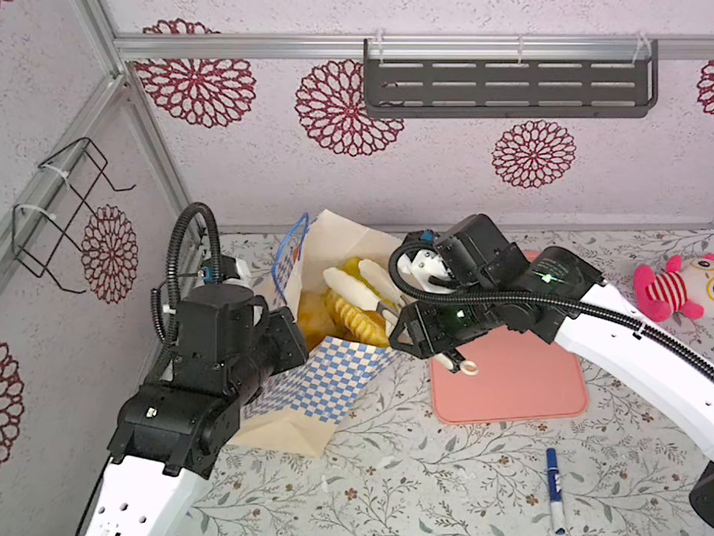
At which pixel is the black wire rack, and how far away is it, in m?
(76, 173), 0.829 m
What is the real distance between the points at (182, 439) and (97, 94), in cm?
72.8
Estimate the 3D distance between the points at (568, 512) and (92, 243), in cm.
87.3
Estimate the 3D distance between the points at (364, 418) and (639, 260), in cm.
66.0
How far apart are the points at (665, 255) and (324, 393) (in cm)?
78.6
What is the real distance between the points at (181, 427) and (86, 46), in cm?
76.4
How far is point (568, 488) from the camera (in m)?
0.881
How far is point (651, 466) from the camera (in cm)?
90.3
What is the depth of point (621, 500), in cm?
87.4
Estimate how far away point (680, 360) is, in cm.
48.8
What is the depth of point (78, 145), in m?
0.839
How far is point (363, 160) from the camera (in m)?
1.153
